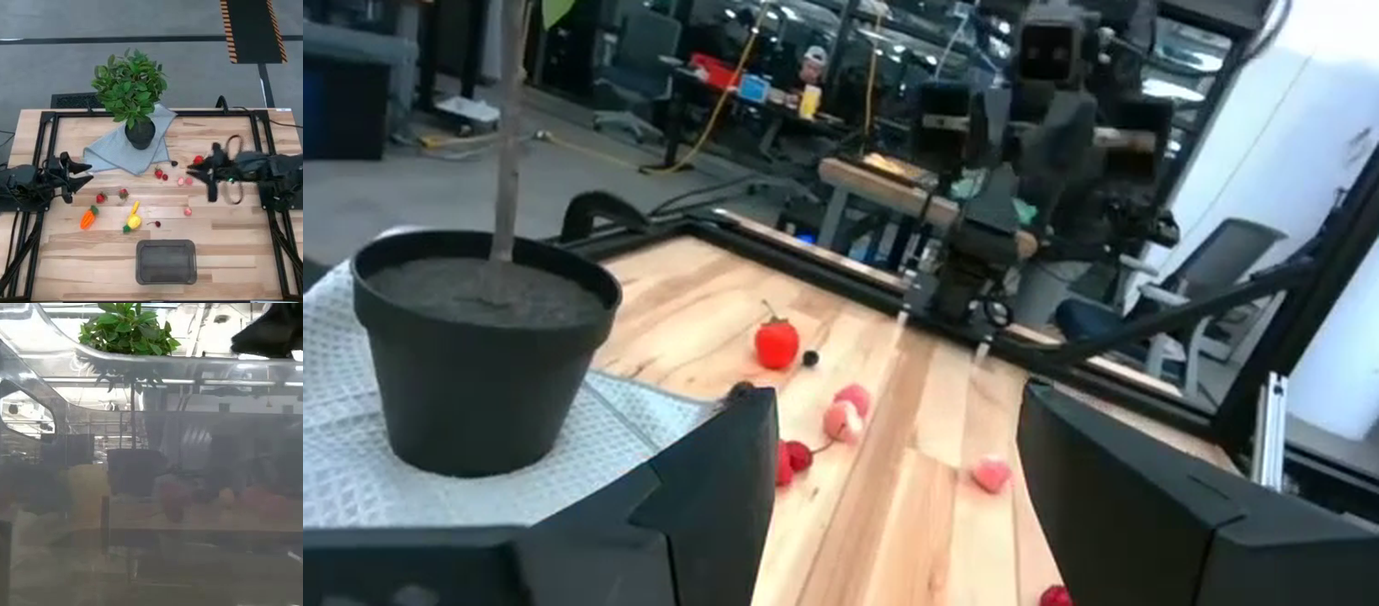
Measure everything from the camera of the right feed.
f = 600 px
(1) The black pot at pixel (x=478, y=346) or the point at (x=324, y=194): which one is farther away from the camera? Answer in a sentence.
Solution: Out of the black pot at pixel (x=478, y=346) and the point at (x=324, y=194), the one further from the camera is the point at (x=324, y=194).
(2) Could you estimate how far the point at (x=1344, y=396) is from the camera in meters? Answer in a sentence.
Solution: The estimated depth of the point at (x=1344, y=396) from the camera is 3.89 metres.
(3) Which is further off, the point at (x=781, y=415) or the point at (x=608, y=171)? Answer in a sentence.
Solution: Of the point at (x=781, y=415) and the point at (x=608, y=171), the more remote from the camera is the point at (x=608, y=171).
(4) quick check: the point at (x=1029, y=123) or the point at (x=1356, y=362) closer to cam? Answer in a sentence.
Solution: Checking the point at (x=1029, y=123) against the point at (x=1356, y=362), the one with less depth is the point at (x=1029, y=123).
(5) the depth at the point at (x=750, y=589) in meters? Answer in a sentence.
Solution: In camera coordinates, the point at (x=750, y=589) has a depth of 0.09 metres.
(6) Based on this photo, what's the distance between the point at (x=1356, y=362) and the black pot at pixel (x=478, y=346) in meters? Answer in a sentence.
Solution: Measured point to point, the point at (x=1356, y=362) and the black pot at pixel (x=478, y=346) are 5.04 metres apart.
